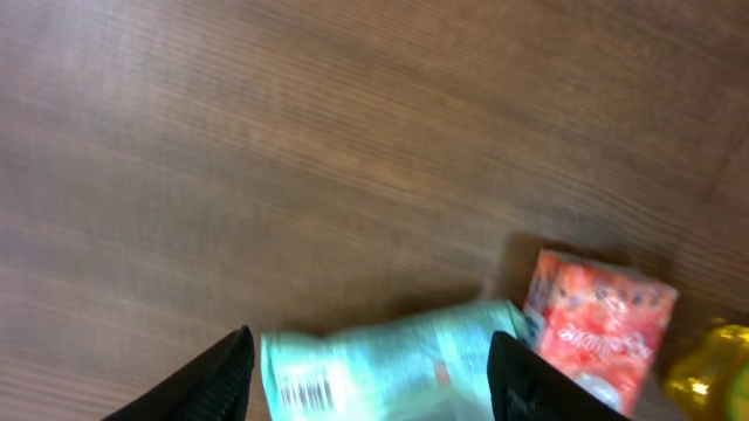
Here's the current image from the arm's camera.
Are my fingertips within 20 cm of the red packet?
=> Yes.
